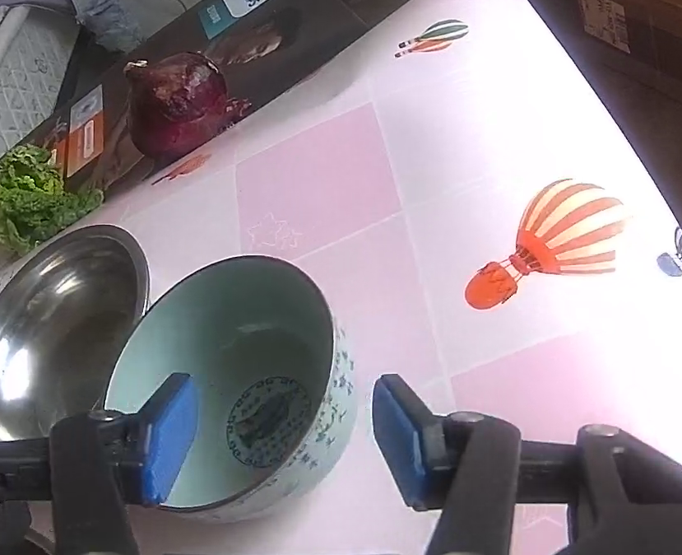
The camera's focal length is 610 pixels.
[INFO] camera depth of the surface at (x=218, y=25): 69.2cm
[INFO] excess range of the surface at (x=621, y=147) relative to the surface at (x=533, y=314): 7.0cm
[INFO] the surface at (x=655, y=552) observed depth: 5.8cm
[INFO] the surface at (x=381, y=299) z distance from camera: 29.4cm
[INFO] d(the surface at (x=381, y=299), the surface at (x=533, y=314)): 7.6cm
